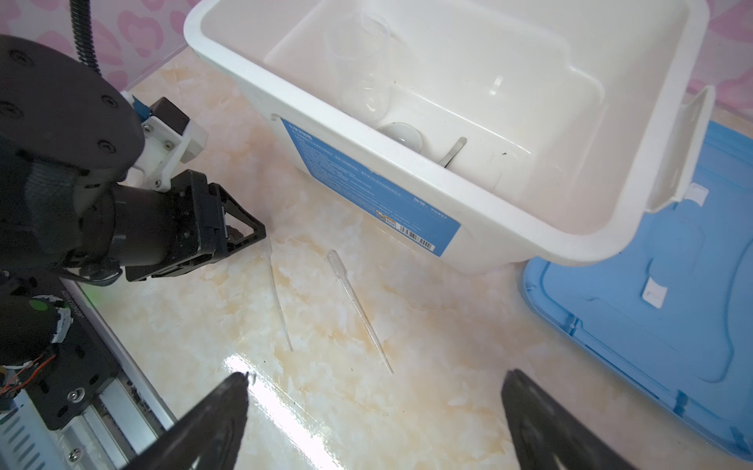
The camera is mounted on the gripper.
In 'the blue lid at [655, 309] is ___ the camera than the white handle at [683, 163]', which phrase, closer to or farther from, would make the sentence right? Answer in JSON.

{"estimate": "farther from"}

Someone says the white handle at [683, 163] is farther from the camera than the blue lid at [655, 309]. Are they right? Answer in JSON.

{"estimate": "no"}

